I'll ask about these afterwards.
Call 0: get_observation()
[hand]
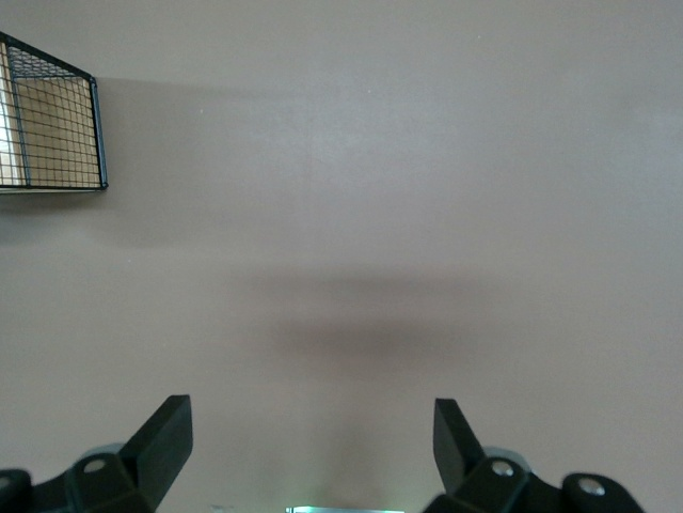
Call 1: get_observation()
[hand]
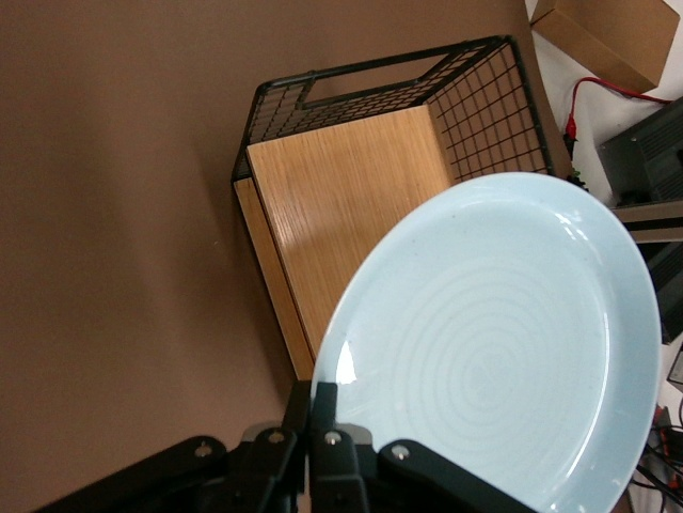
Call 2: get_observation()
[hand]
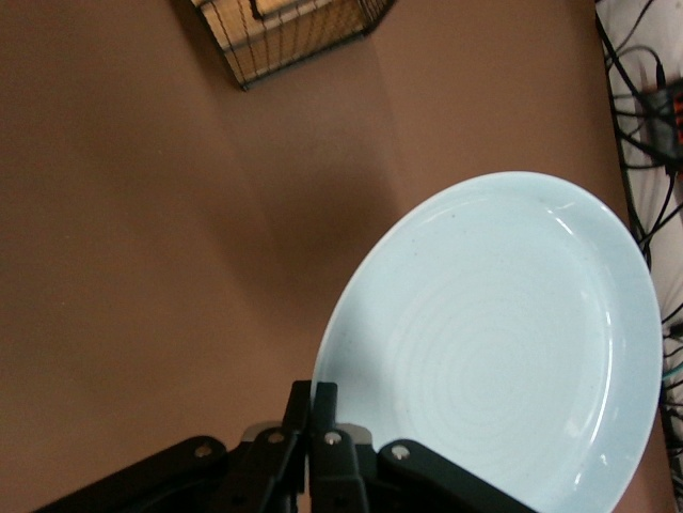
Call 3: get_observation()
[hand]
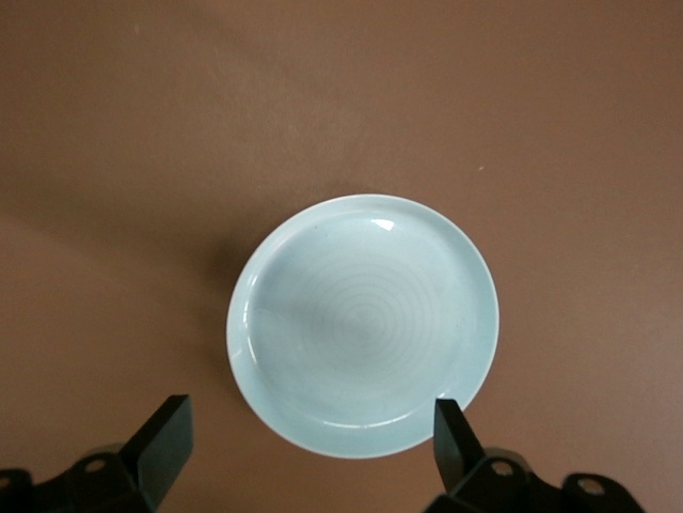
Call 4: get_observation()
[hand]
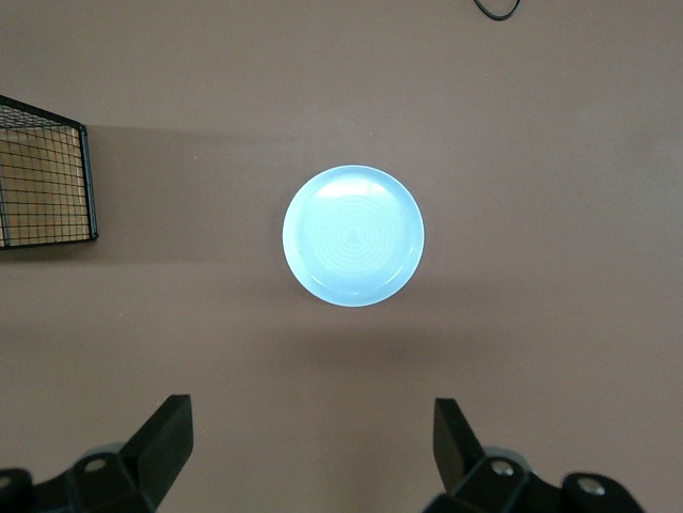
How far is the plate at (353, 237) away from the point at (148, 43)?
Approximately 37.2 centimeters
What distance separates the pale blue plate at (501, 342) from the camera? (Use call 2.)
Approximately 19.1 centimeters
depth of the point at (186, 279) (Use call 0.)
Approximately 61.9 centimeters
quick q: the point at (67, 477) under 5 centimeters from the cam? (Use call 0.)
No
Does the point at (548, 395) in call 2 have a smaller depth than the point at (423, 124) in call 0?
Yes
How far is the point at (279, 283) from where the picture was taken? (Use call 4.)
Approximately 56.9 centimeters
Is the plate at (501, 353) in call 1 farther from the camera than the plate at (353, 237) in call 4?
No
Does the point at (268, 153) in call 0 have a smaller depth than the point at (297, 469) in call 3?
No
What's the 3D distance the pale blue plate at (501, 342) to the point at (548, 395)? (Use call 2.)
Approximately 4.2 centimeters
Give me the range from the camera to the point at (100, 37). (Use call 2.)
Approximately 41.1 centimeters
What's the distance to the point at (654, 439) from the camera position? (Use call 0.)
Approximately 64.4 centimeters
